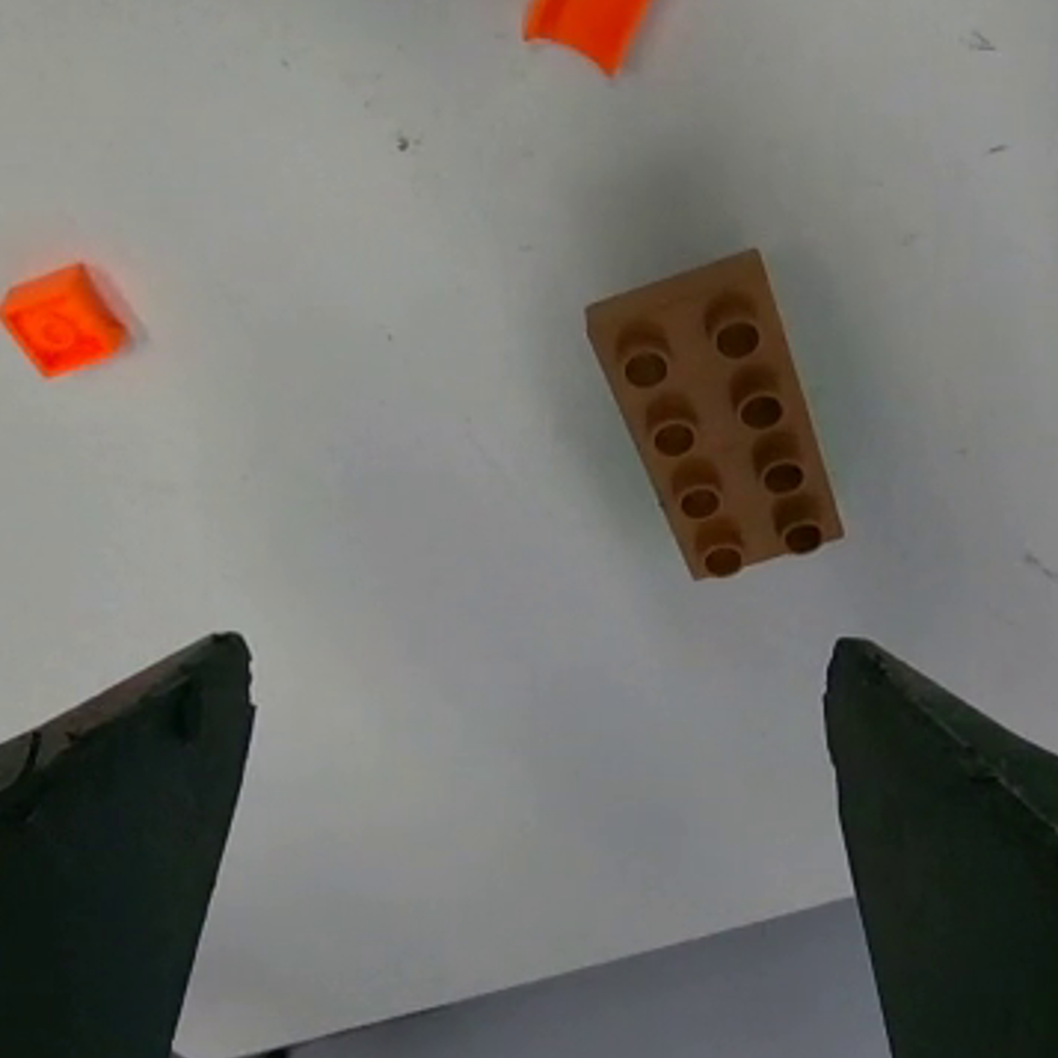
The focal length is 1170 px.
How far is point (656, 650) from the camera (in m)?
0.291
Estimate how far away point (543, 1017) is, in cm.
44.0
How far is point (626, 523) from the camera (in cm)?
26.2
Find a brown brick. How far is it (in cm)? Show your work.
Location: (715, 410)
Endpoints: (639, 448), (802, 393)
Apparent size = √((802 − 639)² + (448 − 393)²) = 172 px
Actual size ≈ 3.0 cm
Depth = focal length × actual size ÷ apparent size = 1170 × 3.0 ÷ 172 = 20.4 cm
